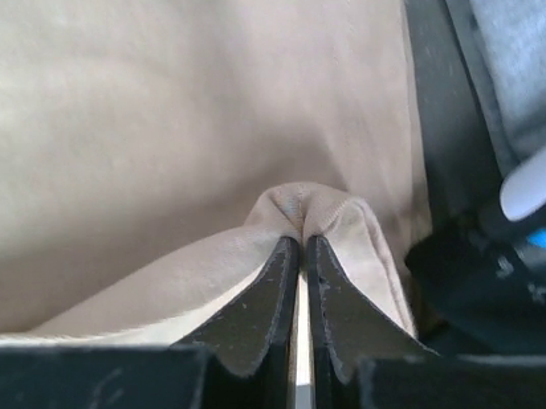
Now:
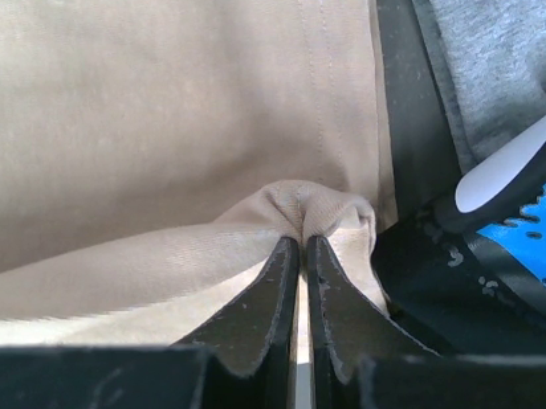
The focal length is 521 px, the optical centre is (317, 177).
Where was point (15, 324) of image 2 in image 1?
hidden
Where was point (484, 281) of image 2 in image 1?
[534, 288]
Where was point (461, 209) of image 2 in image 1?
[509, 217]
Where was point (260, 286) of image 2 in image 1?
on the gripper
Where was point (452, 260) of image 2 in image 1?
[501, 269]
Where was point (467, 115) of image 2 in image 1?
[507, 112]
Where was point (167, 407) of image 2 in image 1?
on the gripper
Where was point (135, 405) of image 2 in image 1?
on the gripper
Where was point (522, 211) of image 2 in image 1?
out of view
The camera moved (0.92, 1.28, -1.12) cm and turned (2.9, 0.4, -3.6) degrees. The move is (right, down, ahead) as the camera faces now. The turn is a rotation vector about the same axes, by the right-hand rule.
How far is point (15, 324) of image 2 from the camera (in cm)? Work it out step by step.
Match in image 1: hidden, so can't triangulate
Depth by eye ~ 17.4 cm
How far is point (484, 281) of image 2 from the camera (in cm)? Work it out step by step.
Match in image 1: (534, 288)
Lens distortion: small
Without the rotation = (534, 288) rotated by (-2.9, -0.4, 3.6) degrees = (524, 329)
Shift in y = 329 - 281 = 48 px
Pixels from centre = 329 - 177 = 152 px
Depth = (focal length * move down - pixels from centre * move ahead) / shift = (521 * 1.28 - 152 * (-1.12)) / 48 = (666.88 - (-170.24)) / 48 = 837.12 / 48 = 17.4 cm
